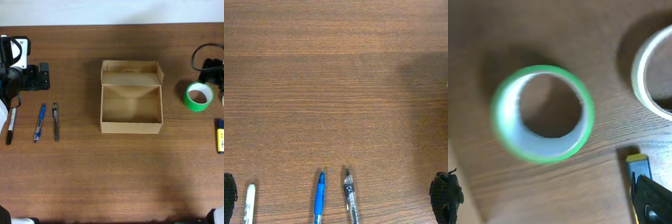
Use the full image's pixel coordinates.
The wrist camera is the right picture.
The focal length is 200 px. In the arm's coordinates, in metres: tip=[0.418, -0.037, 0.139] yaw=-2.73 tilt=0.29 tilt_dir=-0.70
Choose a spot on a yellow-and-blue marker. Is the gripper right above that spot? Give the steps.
Yellow-and-blue marker: at (638, 169)
Spot straight below the gripper: (564, 120)
Gap right in the picture ~ 0.082 m
Gap up in the picture ~ -0.049 m
Picture right, in the arm's axes = (cos(yaw), sin(yaw)) = (cos(-2.73), sin(-2.73)) = (-0.916, -0.400)
Picture up, in the arm's axes = (-sin(yaw), cos(yaw)) = (0.400, -0.916)
Move = gap right * picture right + gap up * picture up = 0.082 * (-0.916, -0.400) + (-0.049) * (0.400, -0.916) = (-0.095, 0.012) m
New position = tip + move = (0.418, -0.037) + (-0.095, 0.012) = (0.323, -0.025) m
Length of the move = sqrt((-0.095)**2 + 0.012**2) = 0.096 m
Lined up (within 0.02 m)? 0.096 >= 0.02, so no
